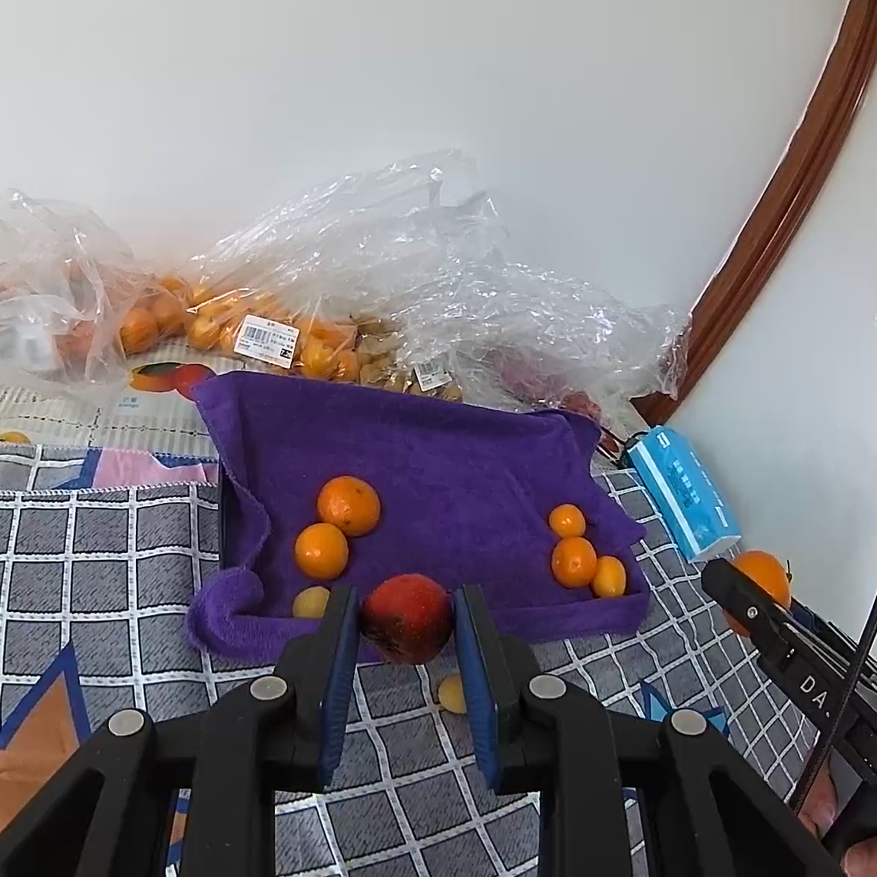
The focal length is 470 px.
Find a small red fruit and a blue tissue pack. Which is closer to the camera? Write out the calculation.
Small red fruit: pixel (406, 615), depth ≈ 11.5 cm
Blue tissue pack: pixel (701, 521), depth ≈ 43.4 cm
Compare the depths: 11.5 < 43.4
Closer: small red fruit
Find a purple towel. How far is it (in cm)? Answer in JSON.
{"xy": [471, 483], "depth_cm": 40.1}
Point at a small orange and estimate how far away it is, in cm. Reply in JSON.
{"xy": [573, 563], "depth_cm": 34.3}
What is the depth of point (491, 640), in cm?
9.4
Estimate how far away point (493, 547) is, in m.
0.360
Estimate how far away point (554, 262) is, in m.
0.524
